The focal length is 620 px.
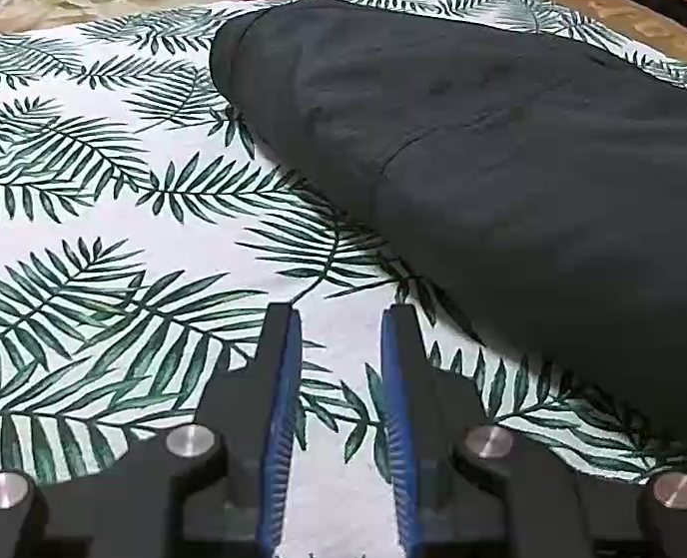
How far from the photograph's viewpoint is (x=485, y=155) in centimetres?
26.1

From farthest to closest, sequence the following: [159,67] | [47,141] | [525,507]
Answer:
1. [159,67]
2. [47,141]
3. [525,507]

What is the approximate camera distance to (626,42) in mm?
572

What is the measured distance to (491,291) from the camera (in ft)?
0.786

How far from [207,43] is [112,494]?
536 millimetres

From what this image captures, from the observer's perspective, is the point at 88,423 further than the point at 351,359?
No

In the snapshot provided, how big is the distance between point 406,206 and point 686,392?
5.57 inches

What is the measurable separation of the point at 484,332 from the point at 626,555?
0.191 meters

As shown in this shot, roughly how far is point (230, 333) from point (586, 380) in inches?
5.70

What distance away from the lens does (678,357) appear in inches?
7.32

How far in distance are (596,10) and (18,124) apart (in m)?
0.632

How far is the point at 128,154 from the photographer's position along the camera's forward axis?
0.370 metres

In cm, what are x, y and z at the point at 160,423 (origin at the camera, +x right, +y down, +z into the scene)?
(-6.4, 5.3, 20.7)

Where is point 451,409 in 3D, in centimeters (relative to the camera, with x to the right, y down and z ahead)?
(1.7, 2.1, 9.5)

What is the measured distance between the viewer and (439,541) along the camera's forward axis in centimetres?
7.3

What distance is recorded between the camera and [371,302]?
27.6cm

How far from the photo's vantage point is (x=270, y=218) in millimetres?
328

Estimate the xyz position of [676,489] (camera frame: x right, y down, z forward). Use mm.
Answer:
(45, 31, 72)

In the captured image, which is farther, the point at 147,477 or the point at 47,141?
the point at 47,141

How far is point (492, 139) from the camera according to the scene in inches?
10.51

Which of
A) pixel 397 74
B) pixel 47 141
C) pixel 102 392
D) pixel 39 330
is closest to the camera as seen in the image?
pixel 102 392

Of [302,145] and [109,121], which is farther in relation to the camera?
[109,121]

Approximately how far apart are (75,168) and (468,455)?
335 millimetres
